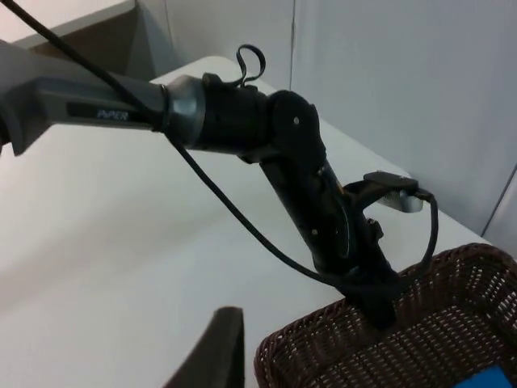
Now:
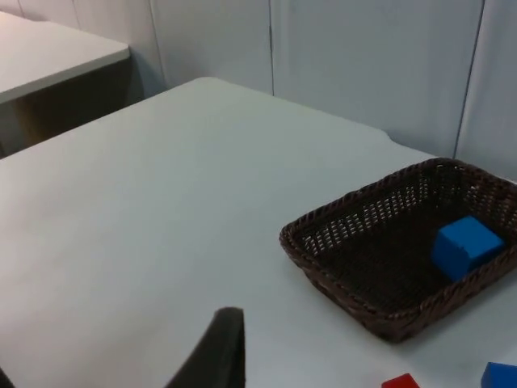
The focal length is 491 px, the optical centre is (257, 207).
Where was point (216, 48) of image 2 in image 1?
[231, 27]
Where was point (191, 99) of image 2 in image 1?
hidden
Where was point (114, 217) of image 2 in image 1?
[84, 267]
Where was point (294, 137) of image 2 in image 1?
hidden
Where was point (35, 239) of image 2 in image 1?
out of view
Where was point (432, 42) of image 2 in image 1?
[485, 102]
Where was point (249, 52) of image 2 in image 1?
[267, 44]
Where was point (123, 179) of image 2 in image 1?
[103, 209]
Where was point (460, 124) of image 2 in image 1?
[499, 197]
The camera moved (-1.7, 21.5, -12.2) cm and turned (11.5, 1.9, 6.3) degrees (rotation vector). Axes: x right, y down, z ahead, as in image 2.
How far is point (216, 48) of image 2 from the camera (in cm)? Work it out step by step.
Same point in image 1: (231, 27)
Lens distortion: small
With the camera's turn undone = (231, 27) rotated by (-11.5, -1.9, -6.3) degrees = (203, 136)
Disparity in y = 136 - 48 = 88 px
Pixels from centre = 136 - 207 = -71 px
Depth = (focal length * move down - pixels from centre * move ahead) / disparity = (491 * 21.5 - (-71) * (-12.2)) / 88 = (10556.5 - 866.2) / 88 = 9690.3 / 88 = 110.1 cm
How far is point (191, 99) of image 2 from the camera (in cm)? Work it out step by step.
Same point in image 1: hidden, so can't triangulate
Depth by eye ≈ 105.4 cm
